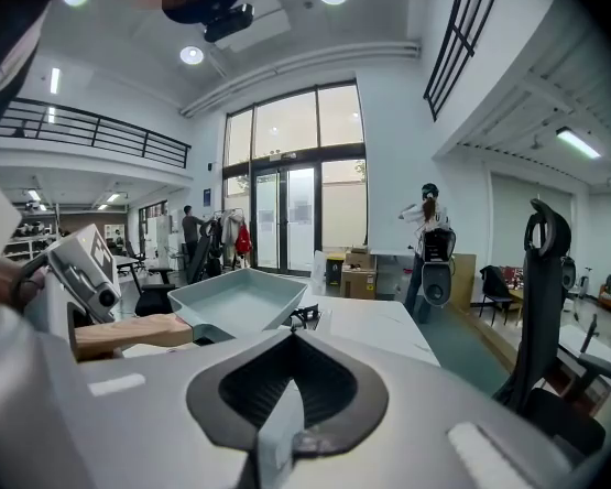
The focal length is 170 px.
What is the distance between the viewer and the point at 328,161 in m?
2.981

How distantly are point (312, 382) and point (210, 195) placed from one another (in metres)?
4.241

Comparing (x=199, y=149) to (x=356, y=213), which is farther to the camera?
(x=199, y=149)

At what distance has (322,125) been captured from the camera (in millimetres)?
2948

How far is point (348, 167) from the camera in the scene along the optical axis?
290.6cm

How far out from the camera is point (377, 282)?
2.456 m

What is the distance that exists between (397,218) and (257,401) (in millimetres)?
2830

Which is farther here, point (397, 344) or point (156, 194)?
point (156, 194)

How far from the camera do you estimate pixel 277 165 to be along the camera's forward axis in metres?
3.284

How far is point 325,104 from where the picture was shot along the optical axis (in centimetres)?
288.0

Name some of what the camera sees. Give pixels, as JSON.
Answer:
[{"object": "pan", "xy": [233, 299]}]

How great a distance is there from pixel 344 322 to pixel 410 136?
3110 mm

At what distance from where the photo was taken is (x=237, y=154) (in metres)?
3.548

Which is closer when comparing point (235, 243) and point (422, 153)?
point (422, 153)

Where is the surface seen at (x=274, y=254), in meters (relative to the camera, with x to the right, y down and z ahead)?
(-0.651, 0.221, 3.463)

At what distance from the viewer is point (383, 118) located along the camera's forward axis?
91.86 inches

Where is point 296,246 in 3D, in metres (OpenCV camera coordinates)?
(-0.174, 0.032, 3.312)

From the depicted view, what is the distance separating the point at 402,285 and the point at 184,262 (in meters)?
4.465
